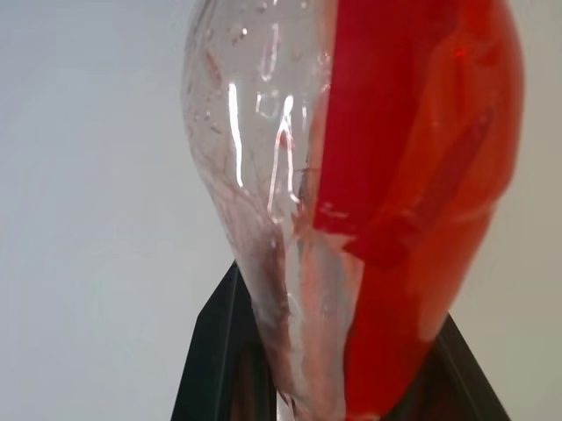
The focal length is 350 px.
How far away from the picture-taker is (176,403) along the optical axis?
58 millimetres

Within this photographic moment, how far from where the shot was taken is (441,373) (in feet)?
0.211

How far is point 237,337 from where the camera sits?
0.210 ft

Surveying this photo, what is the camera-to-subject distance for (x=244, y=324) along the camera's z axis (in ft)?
0.218

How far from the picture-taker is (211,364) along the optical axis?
5.9 centimetres

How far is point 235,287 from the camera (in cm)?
7.3

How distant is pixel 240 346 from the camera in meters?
0.063

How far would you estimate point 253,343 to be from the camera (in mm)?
66

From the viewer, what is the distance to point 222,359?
6.0cm
